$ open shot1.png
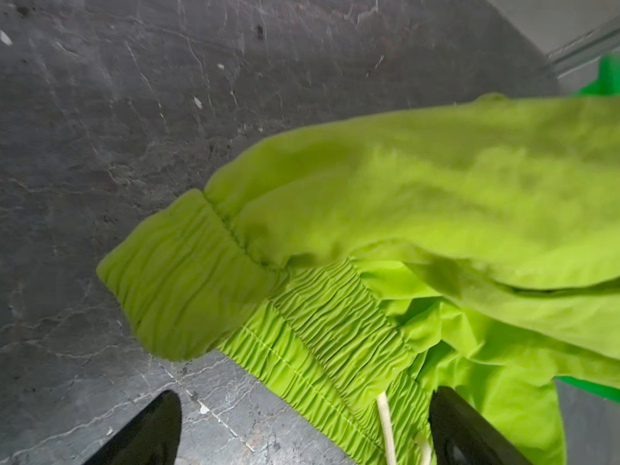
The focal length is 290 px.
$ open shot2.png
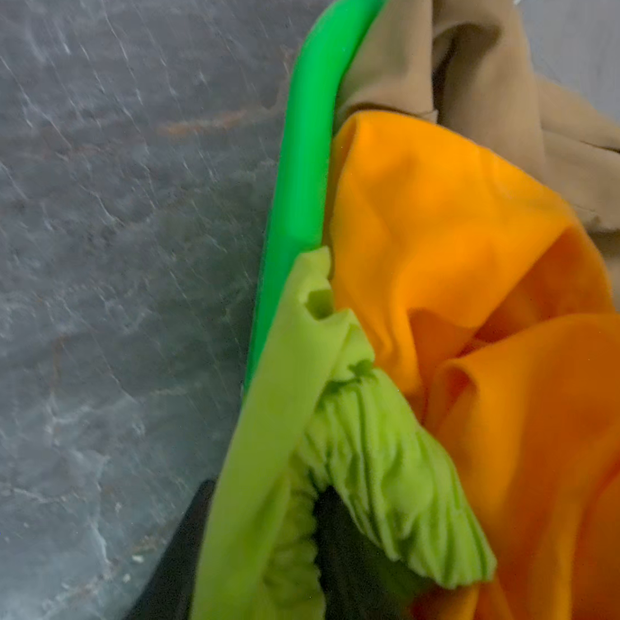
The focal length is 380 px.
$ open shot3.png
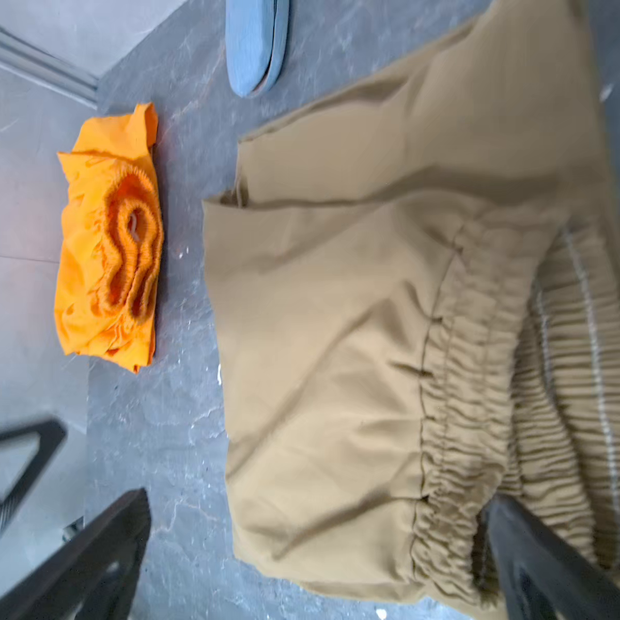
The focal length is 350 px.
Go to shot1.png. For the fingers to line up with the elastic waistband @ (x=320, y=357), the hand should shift 8 mm right.
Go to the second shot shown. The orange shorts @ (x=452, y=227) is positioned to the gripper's right.
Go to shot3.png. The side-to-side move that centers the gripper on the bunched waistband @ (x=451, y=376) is 63 mm right.
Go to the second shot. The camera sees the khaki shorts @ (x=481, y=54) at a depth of 162 mm.
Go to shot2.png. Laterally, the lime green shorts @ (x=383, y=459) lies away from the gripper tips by 25 mm right.
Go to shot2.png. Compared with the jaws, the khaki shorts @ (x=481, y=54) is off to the right.
